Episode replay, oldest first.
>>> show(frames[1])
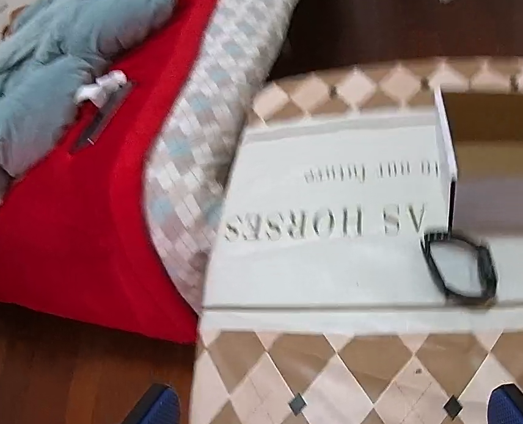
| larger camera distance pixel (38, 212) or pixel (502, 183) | Pixel (38, 212). |
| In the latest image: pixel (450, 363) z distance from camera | 239mm. |
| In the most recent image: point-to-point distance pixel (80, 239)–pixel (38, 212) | 107mm. |
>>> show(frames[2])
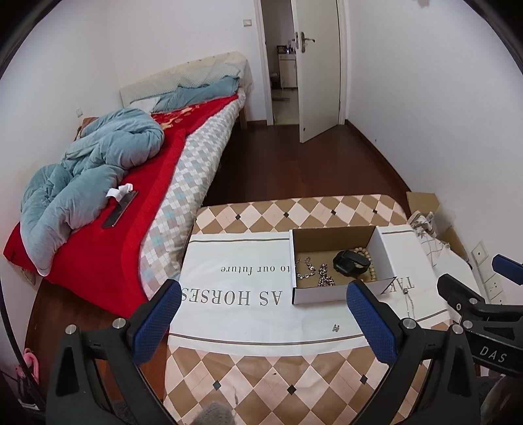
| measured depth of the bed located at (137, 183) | 603mm. |
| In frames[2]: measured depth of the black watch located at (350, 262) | 342mm. |
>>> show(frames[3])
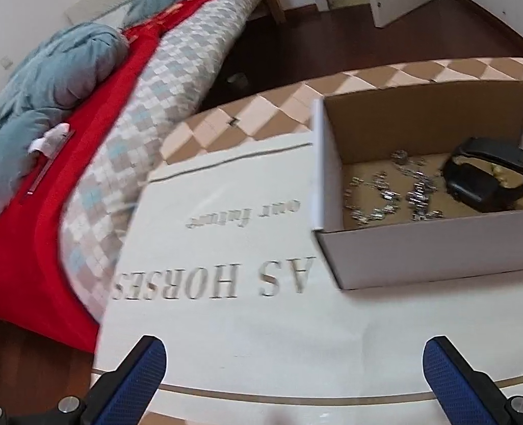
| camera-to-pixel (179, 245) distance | 287mm. |
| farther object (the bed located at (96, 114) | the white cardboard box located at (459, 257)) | The bed. |
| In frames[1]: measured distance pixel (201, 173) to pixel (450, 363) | 370mm. |
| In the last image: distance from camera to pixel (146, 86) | 570mm. |
